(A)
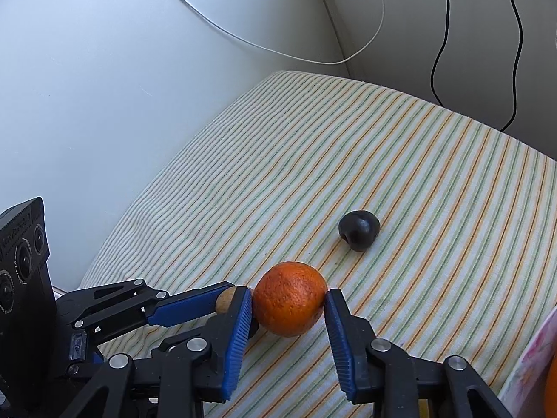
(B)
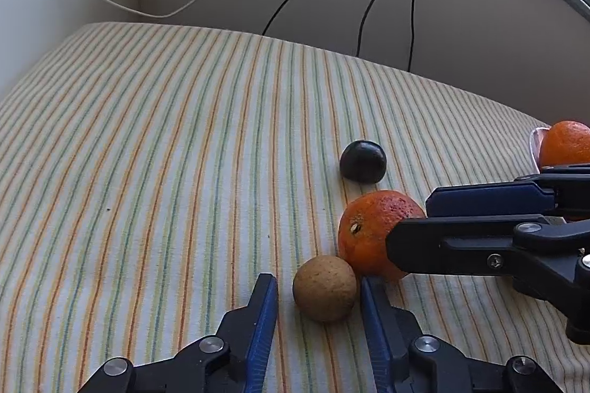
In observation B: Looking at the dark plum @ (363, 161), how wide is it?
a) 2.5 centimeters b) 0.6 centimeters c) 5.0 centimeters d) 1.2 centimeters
a)
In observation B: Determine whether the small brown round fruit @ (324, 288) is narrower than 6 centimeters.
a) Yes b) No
a)
